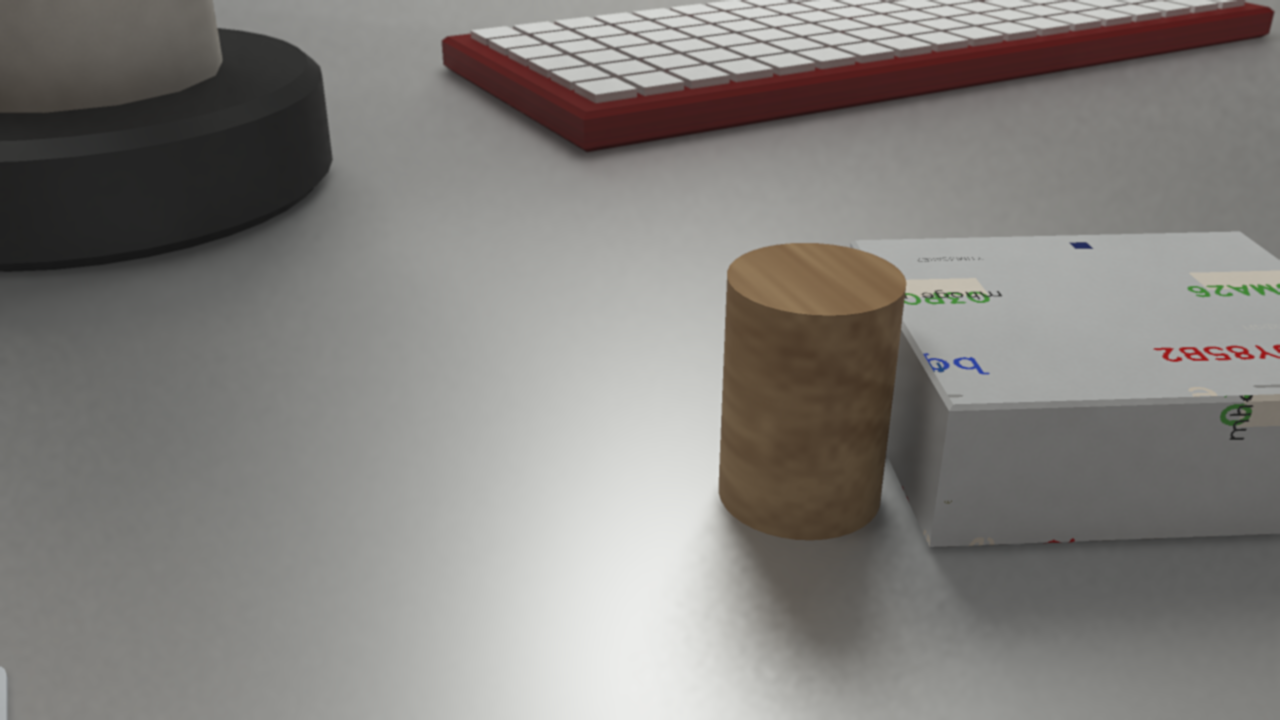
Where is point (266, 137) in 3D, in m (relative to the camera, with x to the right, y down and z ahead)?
(-0.104, -0.062, 0.329)

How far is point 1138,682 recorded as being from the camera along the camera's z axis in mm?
176

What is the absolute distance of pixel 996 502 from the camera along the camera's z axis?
0.658 feet

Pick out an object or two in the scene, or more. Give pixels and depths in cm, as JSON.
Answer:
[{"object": "keyboard", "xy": [809, 56], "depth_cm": 44.7}]

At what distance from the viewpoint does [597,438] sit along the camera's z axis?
23.7cm

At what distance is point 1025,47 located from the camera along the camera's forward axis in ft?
1.567

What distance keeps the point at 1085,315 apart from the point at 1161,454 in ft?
0.110

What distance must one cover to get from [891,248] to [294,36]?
1.275 ft

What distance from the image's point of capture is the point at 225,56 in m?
0.370

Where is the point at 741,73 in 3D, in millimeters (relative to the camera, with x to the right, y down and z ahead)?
(37, -103, 425)

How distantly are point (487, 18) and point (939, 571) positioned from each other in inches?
17.85

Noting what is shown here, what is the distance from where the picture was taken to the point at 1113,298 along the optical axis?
228 millimetres

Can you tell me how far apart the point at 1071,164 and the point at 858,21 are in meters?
0.148

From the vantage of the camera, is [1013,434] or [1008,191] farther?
[1008,191]

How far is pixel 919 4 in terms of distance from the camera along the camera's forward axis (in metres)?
0.533

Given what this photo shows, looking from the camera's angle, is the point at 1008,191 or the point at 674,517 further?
the point at 1008,191

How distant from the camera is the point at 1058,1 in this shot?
541 millimetres

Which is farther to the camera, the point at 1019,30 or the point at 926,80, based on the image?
the point at 1019,30
